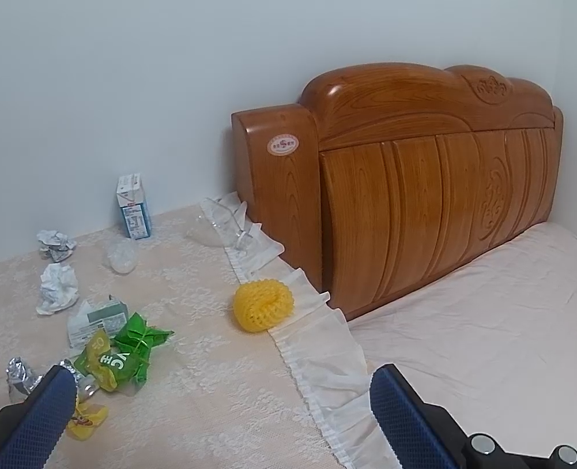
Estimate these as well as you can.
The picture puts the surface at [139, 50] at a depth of 19.2 in.
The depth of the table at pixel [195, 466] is 11.7 in.
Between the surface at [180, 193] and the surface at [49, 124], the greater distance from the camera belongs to the surface at [180, 193].
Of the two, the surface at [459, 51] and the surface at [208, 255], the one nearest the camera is the surface at [208, 255].
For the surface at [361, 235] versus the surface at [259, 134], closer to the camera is the surface at [259, 134].
